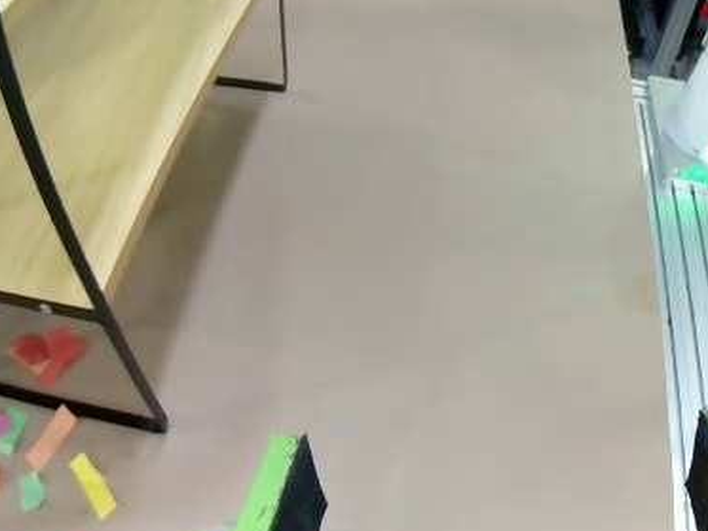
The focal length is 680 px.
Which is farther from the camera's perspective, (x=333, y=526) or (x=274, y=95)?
(x=274, y=95)

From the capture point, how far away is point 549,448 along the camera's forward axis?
49.0 cm

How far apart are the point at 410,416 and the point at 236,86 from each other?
428mm

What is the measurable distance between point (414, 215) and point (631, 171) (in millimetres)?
243

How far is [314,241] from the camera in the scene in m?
0.610

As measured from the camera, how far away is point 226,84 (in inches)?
29.35

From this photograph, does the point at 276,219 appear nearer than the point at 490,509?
No

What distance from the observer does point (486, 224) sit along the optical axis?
2.051ft

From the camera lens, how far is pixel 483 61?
2.562 feet

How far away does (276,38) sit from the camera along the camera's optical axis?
801 millimetres

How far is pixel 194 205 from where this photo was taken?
633mm

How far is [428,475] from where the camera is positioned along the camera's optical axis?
478 mm

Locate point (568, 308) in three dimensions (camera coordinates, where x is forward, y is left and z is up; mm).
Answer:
(568, -183, -37)

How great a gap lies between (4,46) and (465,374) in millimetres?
406

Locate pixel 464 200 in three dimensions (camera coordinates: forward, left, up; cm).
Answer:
(64.3, -10.3, 6.2)

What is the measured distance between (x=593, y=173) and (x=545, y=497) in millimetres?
353

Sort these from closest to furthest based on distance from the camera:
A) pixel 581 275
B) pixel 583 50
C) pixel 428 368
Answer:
pixel 428 368, pixel 581 275, pixel 583 50

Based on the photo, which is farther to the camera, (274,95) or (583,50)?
(583,50)

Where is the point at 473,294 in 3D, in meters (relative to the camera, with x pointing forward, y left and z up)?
(0.577, -0.101, -0.025)

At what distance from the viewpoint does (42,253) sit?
39.5 cm

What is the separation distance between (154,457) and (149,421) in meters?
0.028

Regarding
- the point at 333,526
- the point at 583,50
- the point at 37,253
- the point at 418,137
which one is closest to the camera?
the point at 37,253

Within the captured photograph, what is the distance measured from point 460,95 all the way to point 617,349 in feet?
1.129
